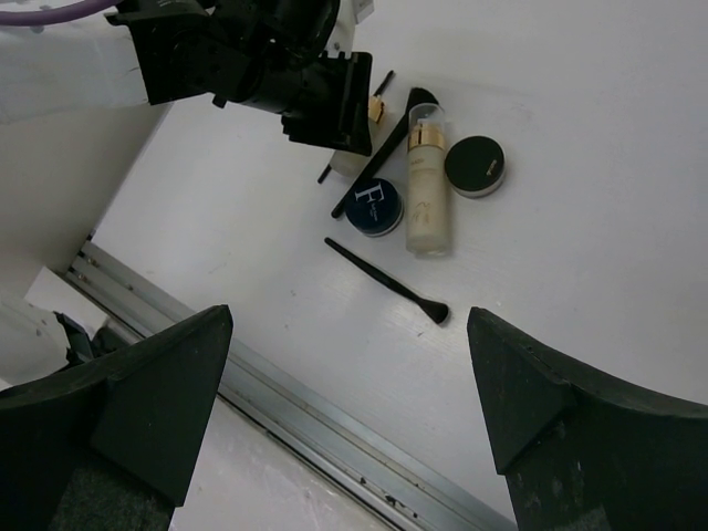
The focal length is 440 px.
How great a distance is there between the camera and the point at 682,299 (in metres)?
0.375

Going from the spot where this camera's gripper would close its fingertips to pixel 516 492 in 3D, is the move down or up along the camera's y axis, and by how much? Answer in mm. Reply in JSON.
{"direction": "down", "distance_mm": 36}

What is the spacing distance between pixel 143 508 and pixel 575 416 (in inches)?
3.57

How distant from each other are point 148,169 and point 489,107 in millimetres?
528

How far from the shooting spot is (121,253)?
658mm

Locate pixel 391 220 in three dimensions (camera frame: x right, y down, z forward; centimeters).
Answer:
(3.0, -4.6, 48.2)

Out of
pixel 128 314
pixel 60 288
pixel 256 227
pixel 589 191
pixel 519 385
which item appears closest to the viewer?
pixel 519 385

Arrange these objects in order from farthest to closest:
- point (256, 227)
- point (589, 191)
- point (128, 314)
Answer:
1. point (128, 314)
2. point (256, 227)
3. point (589, 191)

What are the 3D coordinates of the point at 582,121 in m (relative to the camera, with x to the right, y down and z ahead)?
(0.232, -0.150, 0.457)

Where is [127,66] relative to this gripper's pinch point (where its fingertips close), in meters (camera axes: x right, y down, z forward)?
(-0.148, -0.146, 0.130)

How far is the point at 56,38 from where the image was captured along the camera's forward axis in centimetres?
25.2

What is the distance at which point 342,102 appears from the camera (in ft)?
1.353

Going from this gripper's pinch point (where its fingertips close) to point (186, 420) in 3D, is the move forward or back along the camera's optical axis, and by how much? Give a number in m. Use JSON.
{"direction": "back", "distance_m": 0.035}

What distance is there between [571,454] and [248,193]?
570 mm

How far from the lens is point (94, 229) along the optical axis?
0.727m

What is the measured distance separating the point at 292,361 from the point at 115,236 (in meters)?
0.389

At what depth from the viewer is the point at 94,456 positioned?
76 millimetres

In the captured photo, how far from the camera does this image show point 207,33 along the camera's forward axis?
28.8cm

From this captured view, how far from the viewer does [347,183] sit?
0.541m

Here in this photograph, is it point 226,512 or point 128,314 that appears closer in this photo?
point 226,512

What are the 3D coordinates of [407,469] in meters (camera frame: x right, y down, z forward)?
(0.042, 0.200, 0.417)

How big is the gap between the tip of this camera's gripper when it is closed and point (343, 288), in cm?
34.9

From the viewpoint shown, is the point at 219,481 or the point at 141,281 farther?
the point at 141,281

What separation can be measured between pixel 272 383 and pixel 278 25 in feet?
1.192

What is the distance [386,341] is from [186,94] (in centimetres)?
29.6

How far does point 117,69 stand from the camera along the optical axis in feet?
0.911

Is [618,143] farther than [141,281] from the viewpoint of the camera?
No
